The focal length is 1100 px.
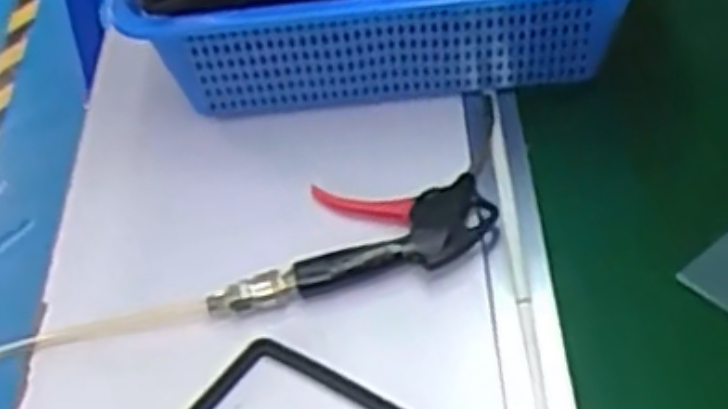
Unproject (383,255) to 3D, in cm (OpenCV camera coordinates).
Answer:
(1.3, 3.3, 71.0)

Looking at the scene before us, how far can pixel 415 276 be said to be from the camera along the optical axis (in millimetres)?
708

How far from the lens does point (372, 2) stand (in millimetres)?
731

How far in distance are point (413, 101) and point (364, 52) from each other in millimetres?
70

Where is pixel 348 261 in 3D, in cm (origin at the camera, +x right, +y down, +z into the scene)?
(-1.0, 3.7, 70.9)

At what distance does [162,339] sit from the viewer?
689mm

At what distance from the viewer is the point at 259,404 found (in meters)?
0.656

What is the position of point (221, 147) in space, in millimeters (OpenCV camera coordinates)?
(-108, -43, 842)

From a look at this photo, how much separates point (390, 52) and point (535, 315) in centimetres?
22.3

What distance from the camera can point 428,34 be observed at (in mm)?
777

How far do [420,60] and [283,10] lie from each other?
12.6 centimetres

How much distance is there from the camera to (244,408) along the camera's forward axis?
65.8cm

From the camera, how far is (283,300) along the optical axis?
700 millimetres

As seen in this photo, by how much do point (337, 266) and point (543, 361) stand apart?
14.3 centimetres

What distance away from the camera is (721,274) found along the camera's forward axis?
2.317 ft

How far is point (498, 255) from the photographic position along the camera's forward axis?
28.16 inches
